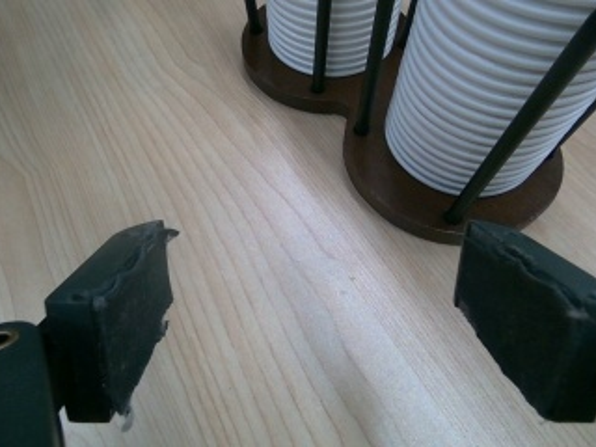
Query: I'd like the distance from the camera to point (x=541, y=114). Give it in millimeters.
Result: about 122 mm
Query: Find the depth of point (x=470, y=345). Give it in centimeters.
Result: about 17.1 cm
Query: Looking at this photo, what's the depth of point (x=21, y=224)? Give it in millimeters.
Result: about 199 mm
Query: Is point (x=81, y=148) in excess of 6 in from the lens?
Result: yep
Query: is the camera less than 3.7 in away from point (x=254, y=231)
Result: nope
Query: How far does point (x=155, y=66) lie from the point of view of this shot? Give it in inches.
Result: about 10.1 in
